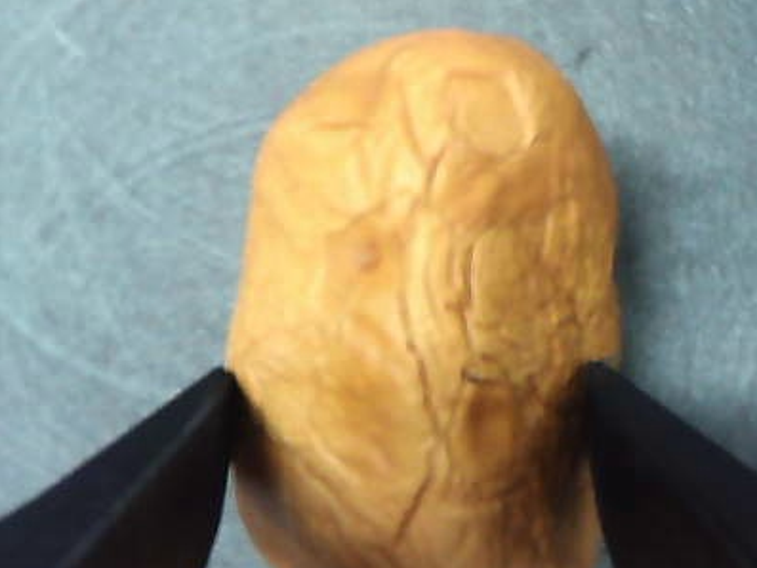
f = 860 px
<question>I'd like to know the vertical offset, gripper frame, from my fingers' line to the potato.
1) 2 cm up
2) 2 cm down</question>
<answer>1</answer>
<question>How far is the potato from where the picture was taken?
1) 21 cm
2) 10 cm</question>
<answer>2</answer>
